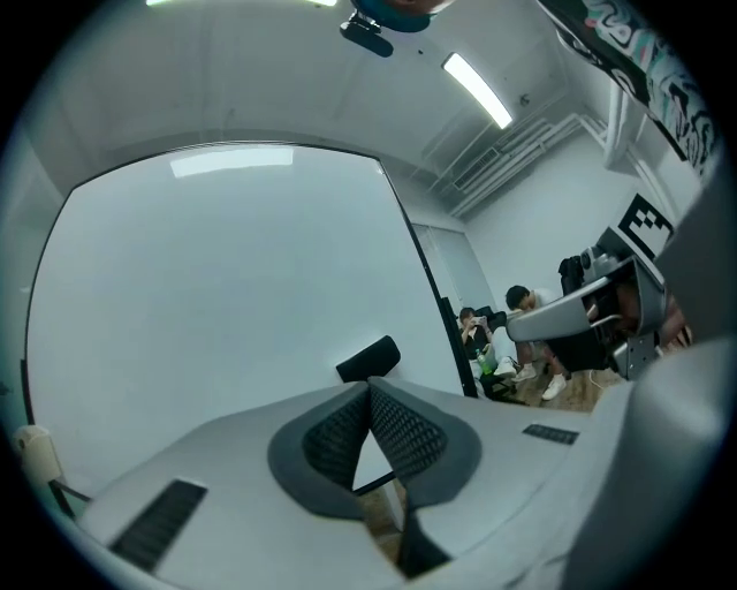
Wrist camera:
Operator: From where this photo was taken, how far away is the point at (x=487, y=212)? Roughly is fine.
Robot: 2796 millimeters
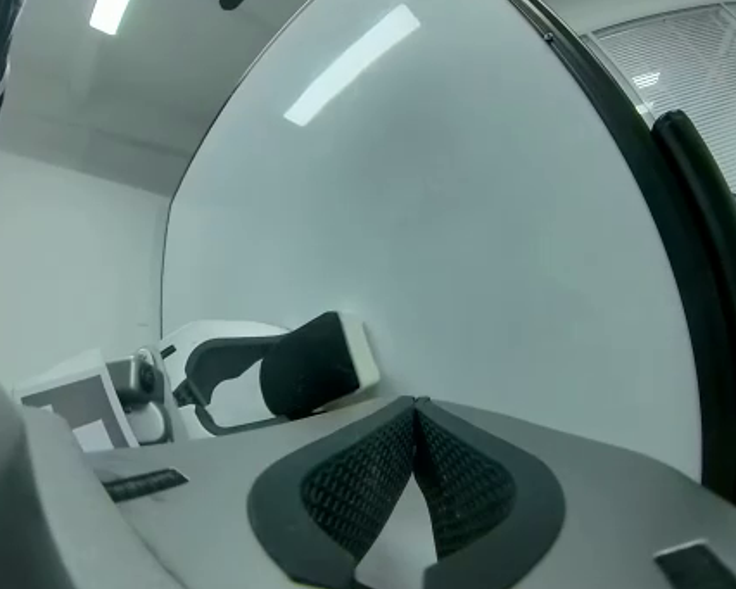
Operator: From where this photo was taken, how far away is the point at (x=470, y=370)? Roughly is fine.
Robot: 131 millimeters
